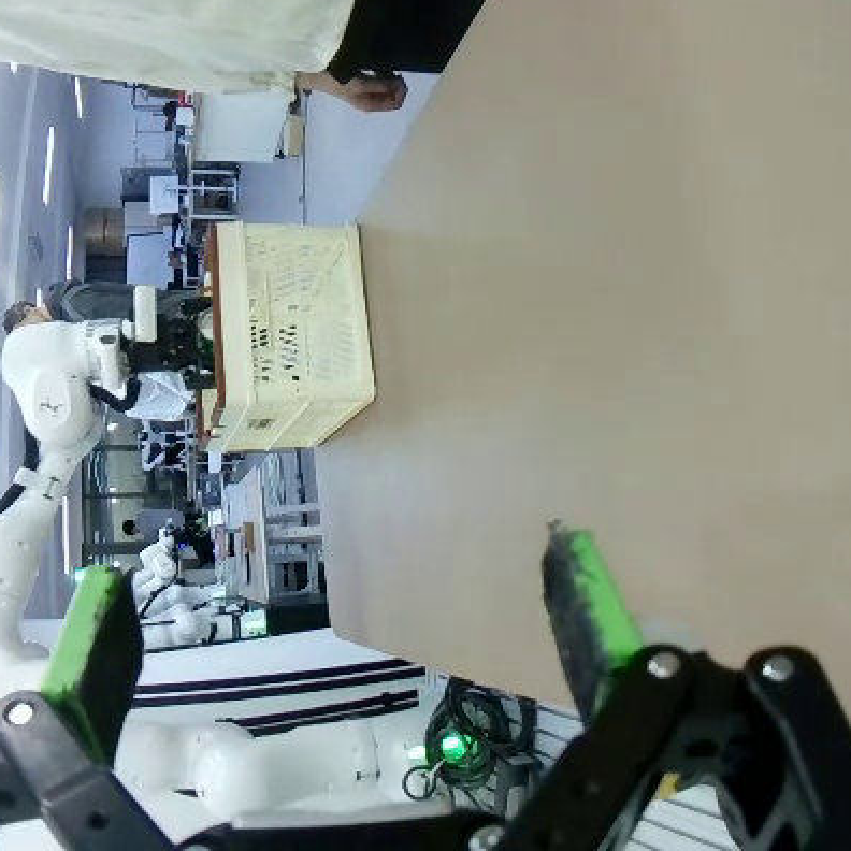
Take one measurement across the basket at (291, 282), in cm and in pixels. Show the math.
Physical size ≈ 19.5 cm
Opposite edges: (222, 336), (368, 339)
Size in the image = √((368 − 222)² + (339 − 336)²) = 146 px
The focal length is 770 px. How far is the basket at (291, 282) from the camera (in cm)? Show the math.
Depth = focal length × physical size ÷ size in the image = 770 × 19.5 ÷ 146 = 102.8 cm
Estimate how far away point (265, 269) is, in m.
1.023
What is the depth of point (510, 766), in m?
0.851
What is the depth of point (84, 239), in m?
5.146
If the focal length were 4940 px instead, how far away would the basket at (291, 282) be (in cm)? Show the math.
Depth = focal length × physical size ÷ size in the image = 4940 × 19.5 ÷ 146 = 659.8 cm
